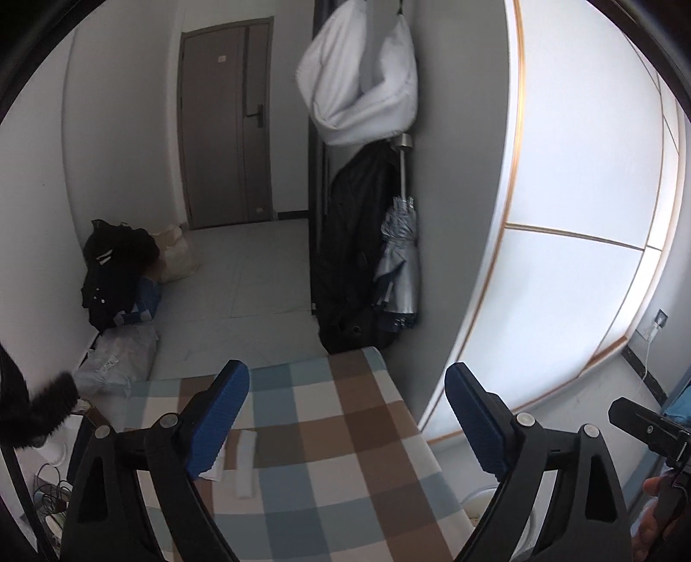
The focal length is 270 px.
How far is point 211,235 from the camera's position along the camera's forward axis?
2055mm

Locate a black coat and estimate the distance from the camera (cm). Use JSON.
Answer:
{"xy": [350, 242], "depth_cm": 44.3}

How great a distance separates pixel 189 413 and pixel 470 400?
0.314 ft

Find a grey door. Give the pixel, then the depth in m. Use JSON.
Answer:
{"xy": [224, 130], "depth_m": 1.817}

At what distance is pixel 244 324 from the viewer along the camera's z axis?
1.145 metres

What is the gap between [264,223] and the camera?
89.89 inches

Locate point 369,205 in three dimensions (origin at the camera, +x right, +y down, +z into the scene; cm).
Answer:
(4.3, -15.1, 42.7)

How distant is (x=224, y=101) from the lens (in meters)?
1.667

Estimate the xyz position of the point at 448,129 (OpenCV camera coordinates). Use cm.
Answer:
(14.4, -22.9, 29.7)

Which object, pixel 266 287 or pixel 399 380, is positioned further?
pixel 266 287

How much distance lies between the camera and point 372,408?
357 millimetres

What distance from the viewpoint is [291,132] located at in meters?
1.959

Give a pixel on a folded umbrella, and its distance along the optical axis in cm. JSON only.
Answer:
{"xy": [400, 260], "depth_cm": 41.4}

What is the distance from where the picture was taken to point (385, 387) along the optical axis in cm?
38.8

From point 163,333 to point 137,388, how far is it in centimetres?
87.0

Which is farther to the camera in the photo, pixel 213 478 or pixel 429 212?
pixel 429 212

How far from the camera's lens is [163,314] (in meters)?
1.161

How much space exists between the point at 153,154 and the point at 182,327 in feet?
4.873

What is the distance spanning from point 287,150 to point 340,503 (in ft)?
7.883

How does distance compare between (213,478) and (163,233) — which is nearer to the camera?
(213,478)

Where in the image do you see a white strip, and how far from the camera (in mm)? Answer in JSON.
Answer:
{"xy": [246, 465], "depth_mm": 268}

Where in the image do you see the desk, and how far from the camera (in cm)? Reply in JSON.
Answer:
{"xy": [328, 467], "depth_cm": 28.3}
